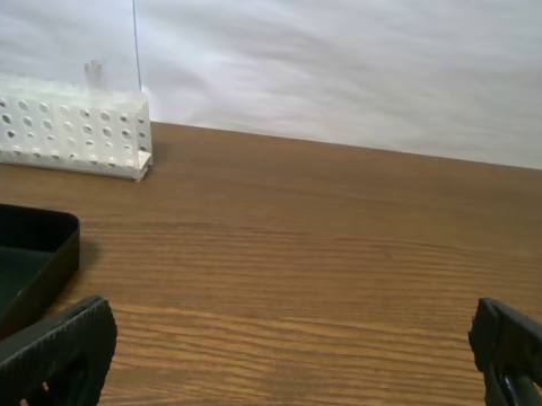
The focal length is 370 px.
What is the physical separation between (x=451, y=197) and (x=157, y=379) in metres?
0.443

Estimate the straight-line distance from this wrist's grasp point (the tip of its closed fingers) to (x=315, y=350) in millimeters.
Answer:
206

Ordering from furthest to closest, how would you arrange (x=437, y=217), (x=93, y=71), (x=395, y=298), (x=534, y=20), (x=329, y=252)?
(x=534, y=20) > (x=437, y=217) > (x=93, y=71) > (x=329, y=252) > (x=395, y=298)

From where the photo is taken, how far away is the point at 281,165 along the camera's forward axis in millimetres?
540

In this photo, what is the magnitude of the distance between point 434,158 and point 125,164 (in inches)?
19.31

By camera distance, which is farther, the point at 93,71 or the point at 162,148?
the point at 162,148

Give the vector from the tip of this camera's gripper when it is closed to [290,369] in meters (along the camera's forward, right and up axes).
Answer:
(0.170, 0.009, -0.091)

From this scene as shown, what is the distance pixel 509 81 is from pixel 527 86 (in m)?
0.031

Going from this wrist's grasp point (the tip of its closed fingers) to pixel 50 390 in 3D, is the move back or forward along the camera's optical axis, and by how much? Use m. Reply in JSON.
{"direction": "back", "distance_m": 0.018}

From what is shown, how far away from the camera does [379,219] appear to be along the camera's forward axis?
0.450 metres

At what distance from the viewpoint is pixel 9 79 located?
447 millimetres

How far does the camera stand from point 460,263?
394 millimetres

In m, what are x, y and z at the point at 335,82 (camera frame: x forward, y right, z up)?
(0.573, 0.102, 0.187)

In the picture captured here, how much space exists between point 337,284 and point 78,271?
232 millimetres

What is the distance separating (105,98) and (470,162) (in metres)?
0.574

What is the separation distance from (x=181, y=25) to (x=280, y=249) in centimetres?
37.3

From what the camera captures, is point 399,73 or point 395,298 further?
point 399,73

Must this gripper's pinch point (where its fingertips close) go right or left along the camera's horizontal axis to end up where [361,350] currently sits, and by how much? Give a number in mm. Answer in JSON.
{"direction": "right", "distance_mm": 67}

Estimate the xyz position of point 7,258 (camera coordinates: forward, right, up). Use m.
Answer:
(0.332, -0.229, -0.049)

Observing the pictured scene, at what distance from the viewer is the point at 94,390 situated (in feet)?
0.303

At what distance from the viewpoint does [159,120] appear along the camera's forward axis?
24.54 inches

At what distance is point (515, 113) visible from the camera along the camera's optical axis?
1.908ft

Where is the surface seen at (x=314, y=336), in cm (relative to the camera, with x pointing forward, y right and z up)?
(29.6, 3.5, -10.8)

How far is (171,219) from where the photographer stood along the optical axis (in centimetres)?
40.7

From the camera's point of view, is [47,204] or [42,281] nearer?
[42,281]

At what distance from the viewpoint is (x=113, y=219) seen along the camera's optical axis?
397 mm

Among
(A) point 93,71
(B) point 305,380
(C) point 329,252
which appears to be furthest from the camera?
(A) point 93,71
